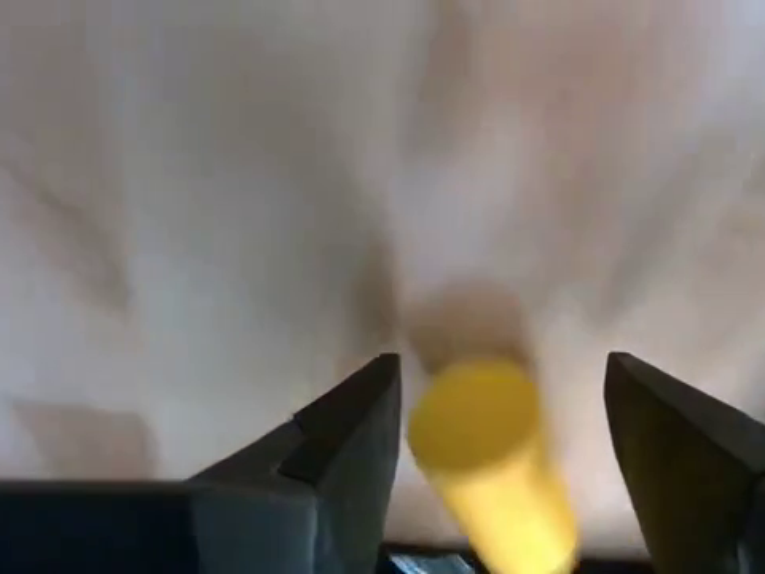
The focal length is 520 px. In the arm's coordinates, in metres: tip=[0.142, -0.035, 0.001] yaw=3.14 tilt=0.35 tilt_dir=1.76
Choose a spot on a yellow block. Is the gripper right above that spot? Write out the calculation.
Yellow block: at (482, 439)
Spot straight below the gripper: (499, 378)
Gap right in the picture: about -0.004 m
Gap up in the picture: about -0.006 m
Picture right, in the arm's axes = (cos(yaw), sin(yaw)) = (cos(3.14), sin(3.14)) = (-1.000, 0.002)
Picture up, in the arm's axes = (-sin(yaw), cos(yaw)) = (-0.002, -1.000)
Move = gap right * picture right + gap up * picture up = -0.004 * (-1.000, 0.002) + (-0.006) * (-0.002, -1.000) = (0.004, 0.006) m
Goal = tip + move = (0.142, -0.035) + (0.004, 0.006) = (0.146, -0.029) m
Length of the move = sqrt(0.004^2 + 0.006^2) = 0.007 m
Lined up (within 0.02 m)? 0.007 < 0.02, so yes
